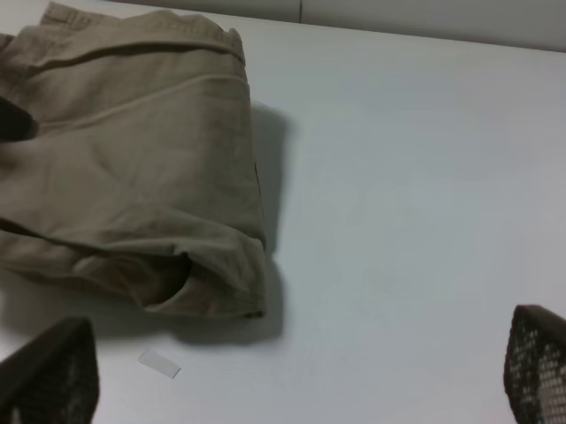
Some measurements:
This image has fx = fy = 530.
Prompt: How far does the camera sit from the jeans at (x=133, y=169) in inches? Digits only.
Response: 15.2

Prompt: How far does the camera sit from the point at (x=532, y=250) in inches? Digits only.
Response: 17.5

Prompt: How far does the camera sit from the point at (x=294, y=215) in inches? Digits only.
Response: 18.3

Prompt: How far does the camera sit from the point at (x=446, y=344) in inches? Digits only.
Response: 15.4

